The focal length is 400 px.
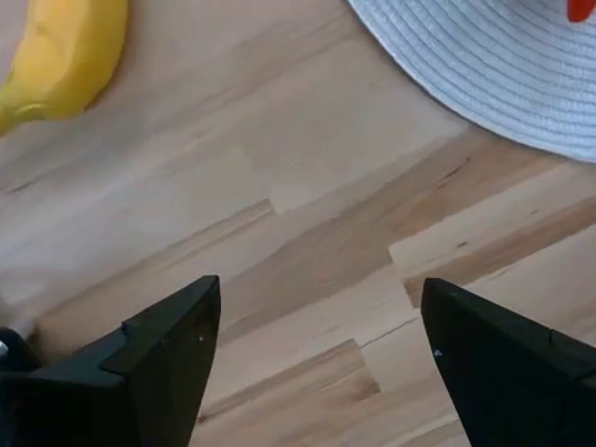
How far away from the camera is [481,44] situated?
208 mm

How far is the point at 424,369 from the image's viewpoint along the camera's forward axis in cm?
25.8

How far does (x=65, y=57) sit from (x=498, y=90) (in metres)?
0.211

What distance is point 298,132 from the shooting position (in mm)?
214

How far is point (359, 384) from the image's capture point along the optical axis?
0.258 meters

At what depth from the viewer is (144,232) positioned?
0.728ft

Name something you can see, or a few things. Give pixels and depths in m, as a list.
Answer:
- banana [56, 56]: 0.167 m
- plate [539, 75]: 0.214 m

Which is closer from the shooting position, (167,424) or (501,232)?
(167,424)

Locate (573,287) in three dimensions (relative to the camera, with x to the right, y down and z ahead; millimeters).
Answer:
(171, 40, 250)

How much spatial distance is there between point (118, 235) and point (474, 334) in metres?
0.195

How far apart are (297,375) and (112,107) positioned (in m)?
0.188

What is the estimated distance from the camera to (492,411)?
77 millimetres

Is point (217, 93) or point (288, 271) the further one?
point (288, 271)

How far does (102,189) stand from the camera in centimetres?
21.4

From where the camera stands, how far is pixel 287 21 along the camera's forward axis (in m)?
0.200

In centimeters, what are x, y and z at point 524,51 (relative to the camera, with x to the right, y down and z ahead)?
(11.9, -9.0, 21.1)

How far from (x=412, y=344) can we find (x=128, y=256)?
7.07 inches

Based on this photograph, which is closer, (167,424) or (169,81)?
(167,424)
